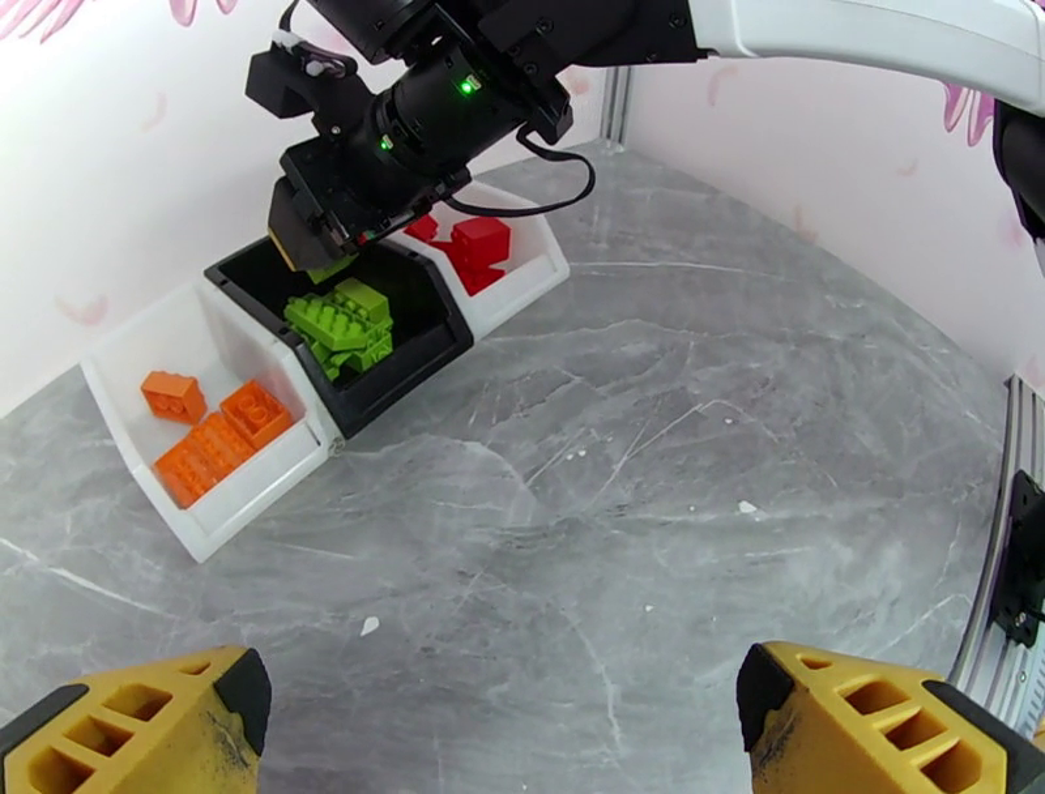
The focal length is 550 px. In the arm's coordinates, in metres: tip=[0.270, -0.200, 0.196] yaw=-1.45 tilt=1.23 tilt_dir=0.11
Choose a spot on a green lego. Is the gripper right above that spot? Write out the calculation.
Green lego: pixel (328, 324)
Spot straight below the gripper: (496, 769)
Error right in the image: about -0.122 m
Error up in the image: about 0.273 m
Image right, in the arm's axes = (cos(yaw), sin(yaw)) = (cos(-1.45), sin(-1.45)) = (0.121, -0.993)
Image up, in the arm's axes = (-sin(yaw), cos(yaw)) = (0.993, 0.121)
Move = error right * image right + error up * image up = -0.122 * (0.121, -0.993) + 0.273 * (0.993, 0.121) = (0.256, 0.154) m
Target = tip + move = (0.270, -0.200) + (0.256, 0.154) = (0.526, -0.046) m
Length of the move = sqrt(0.256^2 + 0.154^2) = 0.299 m
Lined up (within 0.02 m)? 0.299 >= 0.02, so no
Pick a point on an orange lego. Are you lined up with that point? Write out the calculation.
Orange lego: pixel (171, 395)
Spot straight below the gripper: (496, 769)
Error right in the image: about -0.238 m
Error up in the image: about 0.215 m
Image right, in the arm's axes = (cos(yaw), sin(yaw)) = (cos(-1.45), sin(-1.45)) = (0.121, -0.993)
Image up, in the arm's axes = (-sin(yaw), cos(yaw)) = (0.993, 0.121)
Move = error right * image right + error up * image up = -0.238 * (0.121, -0.993) + 0.215 * (0.993, 0.121) = (0.185, 0.262) m
Target = tip + move = (0.270, -0.200) + (0.185, 0.262) = (0.455, 0.062) m
Length of the move = sqrt(0.185^2 + 0.262^2) = 0.321 m
Lined up (within 0.02 m)? 0.321 >= 0.02, so no
